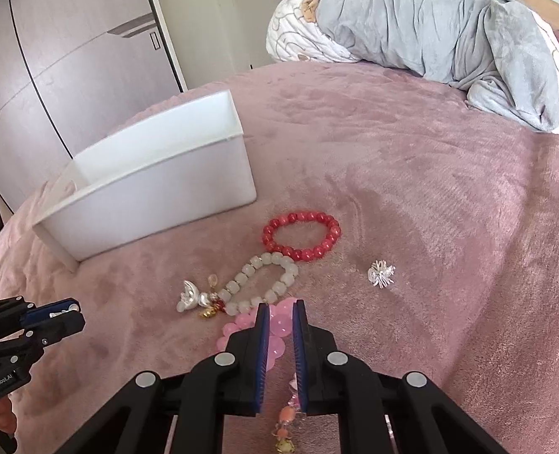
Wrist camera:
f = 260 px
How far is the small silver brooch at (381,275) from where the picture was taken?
around 0.176 meters
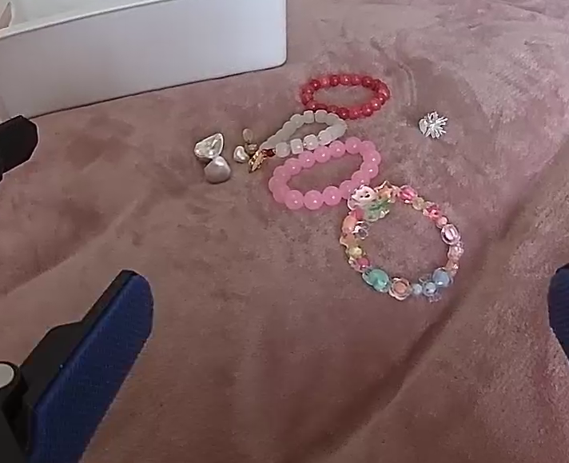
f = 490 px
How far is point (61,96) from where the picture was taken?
around 0.412 meters
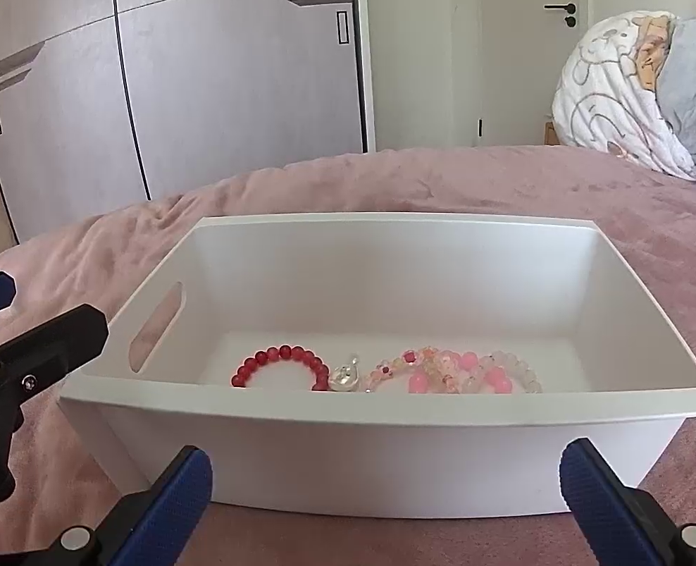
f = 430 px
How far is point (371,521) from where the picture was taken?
around 0.194 meters
